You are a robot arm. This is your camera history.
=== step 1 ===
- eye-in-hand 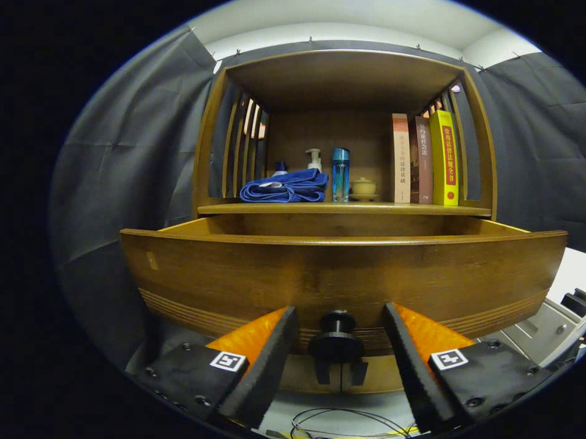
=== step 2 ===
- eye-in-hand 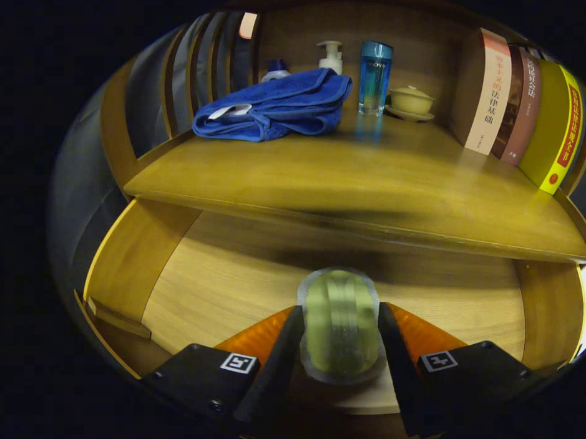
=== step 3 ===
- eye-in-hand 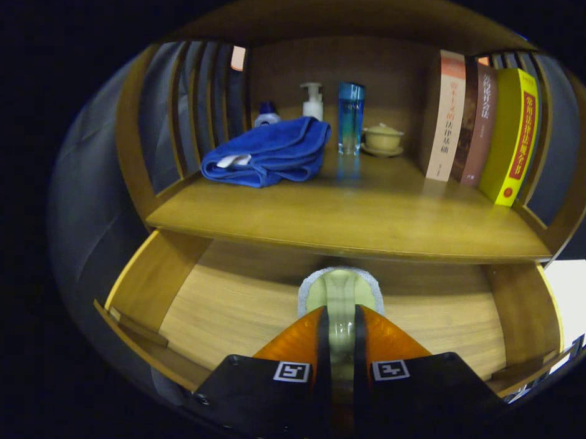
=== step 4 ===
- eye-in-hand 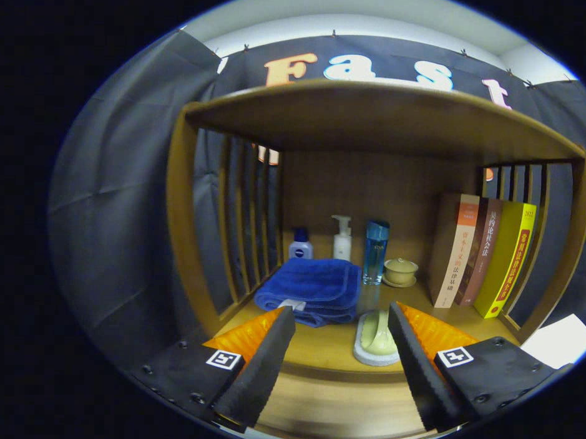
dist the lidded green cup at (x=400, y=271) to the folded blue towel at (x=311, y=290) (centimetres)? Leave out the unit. 22.7
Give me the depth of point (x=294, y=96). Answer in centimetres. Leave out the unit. 21.4
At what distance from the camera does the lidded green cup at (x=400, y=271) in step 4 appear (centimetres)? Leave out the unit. 41.6
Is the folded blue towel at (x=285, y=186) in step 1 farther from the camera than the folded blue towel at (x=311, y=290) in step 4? yep
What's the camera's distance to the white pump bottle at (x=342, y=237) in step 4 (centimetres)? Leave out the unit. 50.6
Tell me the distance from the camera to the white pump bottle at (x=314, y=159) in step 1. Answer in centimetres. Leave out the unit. 64.6
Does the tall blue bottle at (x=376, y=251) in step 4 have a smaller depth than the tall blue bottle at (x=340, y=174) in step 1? yep
